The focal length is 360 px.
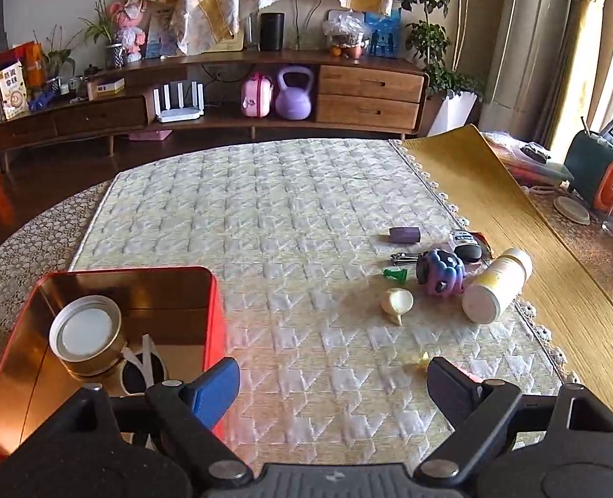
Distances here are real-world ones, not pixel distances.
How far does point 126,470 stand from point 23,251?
519mm

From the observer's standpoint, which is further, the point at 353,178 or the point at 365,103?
the point at 365,103

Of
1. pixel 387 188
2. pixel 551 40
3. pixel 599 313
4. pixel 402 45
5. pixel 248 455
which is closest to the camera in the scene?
pixel 248 455

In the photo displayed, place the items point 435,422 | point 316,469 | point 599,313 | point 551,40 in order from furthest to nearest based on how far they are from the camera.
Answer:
point 551,40 → point 599,313 → point 435,422 → point 316,469

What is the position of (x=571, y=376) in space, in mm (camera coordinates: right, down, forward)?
(262, 123, 273)

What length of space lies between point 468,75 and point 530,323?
172.1 cm

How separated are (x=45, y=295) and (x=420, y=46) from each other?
189.3cm

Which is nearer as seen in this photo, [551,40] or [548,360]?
[548,360]

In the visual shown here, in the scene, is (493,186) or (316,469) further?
(493,186)

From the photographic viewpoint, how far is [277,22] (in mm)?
1570

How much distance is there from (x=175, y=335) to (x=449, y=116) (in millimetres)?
1716

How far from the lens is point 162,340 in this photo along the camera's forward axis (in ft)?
1.003

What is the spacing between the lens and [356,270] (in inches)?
15.46

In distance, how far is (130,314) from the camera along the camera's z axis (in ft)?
1.039

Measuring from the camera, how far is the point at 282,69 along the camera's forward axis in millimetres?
1581

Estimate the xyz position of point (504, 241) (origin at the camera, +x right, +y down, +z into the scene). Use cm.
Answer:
(27.7, -1.4, 45.6)

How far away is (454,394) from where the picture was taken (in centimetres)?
10.2

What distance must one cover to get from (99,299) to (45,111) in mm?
1868

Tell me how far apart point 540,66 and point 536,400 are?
1.913 meters

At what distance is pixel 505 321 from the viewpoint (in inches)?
13.39

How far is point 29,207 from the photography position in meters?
1.360

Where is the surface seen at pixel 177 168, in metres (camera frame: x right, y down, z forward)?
(-0.213, -0.134, 0.563)

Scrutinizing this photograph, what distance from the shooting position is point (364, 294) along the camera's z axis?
0.366 meters
